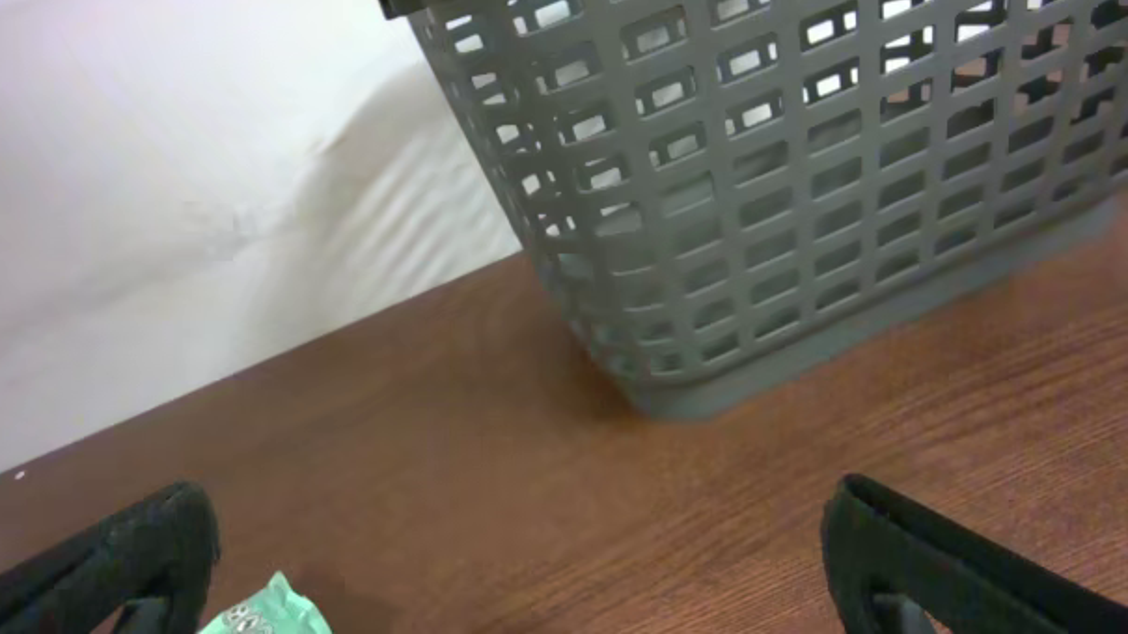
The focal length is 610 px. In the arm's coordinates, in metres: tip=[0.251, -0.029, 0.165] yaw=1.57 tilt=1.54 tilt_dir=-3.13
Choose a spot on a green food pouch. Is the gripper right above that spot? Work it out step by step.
Green food pouch: at (263, 608)
Spot straight below the gripper: below the picture
Offset right in the picture ~ -0.202 m
Offset up in the picture ~ 0.132 m
Picture right, in the arm's axes = (cos(yaw), sin(yaw)) = (cos(1.57), sin(1.57)) = (0.001, 1.000)
Picture up, in the arm's axes = (-sin(yaw), cos(yaw)) = (-1.000, 0.001)
Move = offset right * picture right + offset up * picture up = -0.202 * (0.001, 1.000) + 0.132 * (-1.000, 0.001) = (-0.132, -0.202) m
Goal = tip + move = (0.251, -0.029) + (-0.132, -0.202) = (0.119, -0.231) m
Distance to move = sqrt((-0.132)**2 + (-0.202)**2) = 0.241 m
Lined up (within 0.02 m)? 0.241 >= 0.02, so no
